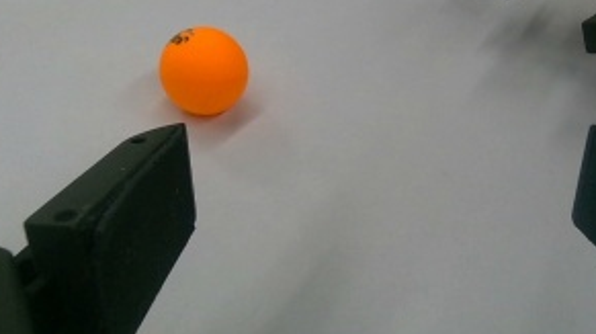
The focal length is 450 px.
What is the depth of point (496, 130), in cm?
25.0
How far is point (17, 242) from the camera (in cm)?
15.8
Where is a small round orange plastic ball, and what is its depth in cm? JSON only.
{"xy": [203, 62], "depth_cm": 19.1}
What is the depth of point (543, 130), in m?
0.26
